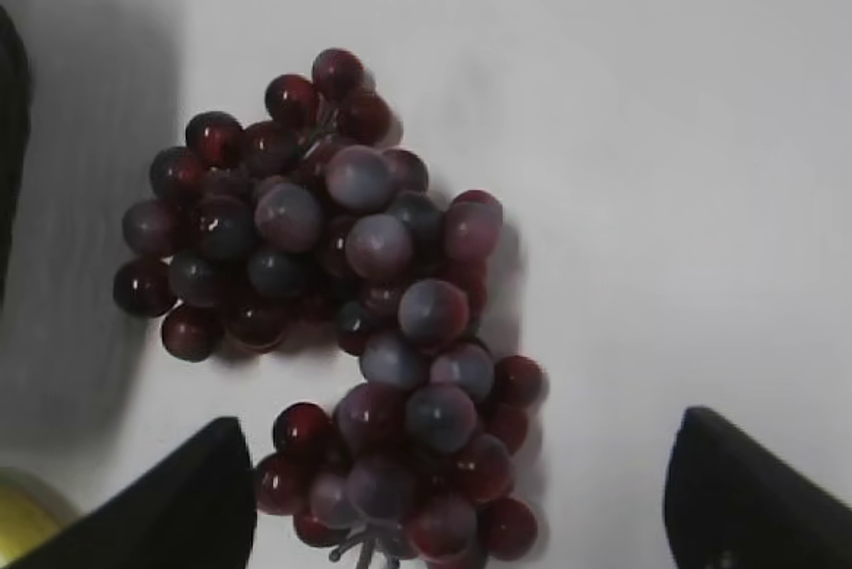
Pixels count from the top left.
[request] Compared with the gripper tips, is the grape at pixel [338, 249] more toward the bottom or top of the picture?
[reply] top
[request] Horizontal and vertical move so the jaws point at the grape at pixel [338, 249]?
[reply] 0.034 meters left; 0.008 meters up
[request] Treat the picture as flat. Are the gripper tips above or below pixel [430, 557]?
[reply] above
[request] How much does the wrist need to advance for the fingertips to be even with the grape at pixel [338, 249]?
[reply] 0.097 meters
